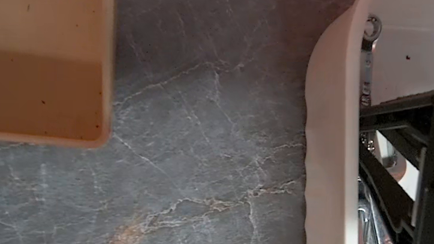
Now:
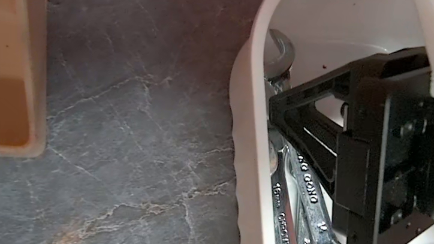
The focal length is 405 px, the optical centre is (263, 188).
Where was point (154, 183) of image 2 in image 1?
[220, 178]
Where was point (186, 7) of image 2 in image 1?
out of view
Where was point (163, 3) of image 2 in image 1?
out of view
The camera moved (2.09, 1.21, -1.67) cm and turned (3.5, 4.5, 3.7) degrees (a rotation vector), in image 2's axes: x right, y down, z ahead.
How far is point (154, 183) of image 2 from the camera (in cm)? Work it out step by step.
In image 1: (220, 178)
Lens distortion: small
Without the rotation = (220, 178) rotated by (-3.5, -4.5, -3.7) degrees = (188, 207)
Disparity in x = 188 - 154 = 34 px
Pixels from centre = 188 - 263 = -75 px
Depth = (focal length · move right - pixels from centre · move ahead) / disparity = (405 · 2.09 - (-75) · (-1.67)) / 34 = (846.45 - 125.25) / 34 = 721.2 / 34 = 21.2 cm
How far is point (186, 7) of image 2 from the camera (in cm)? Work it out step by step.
In image 1: out of view, so can't triangulate
Depth ≈ 22.5 cm
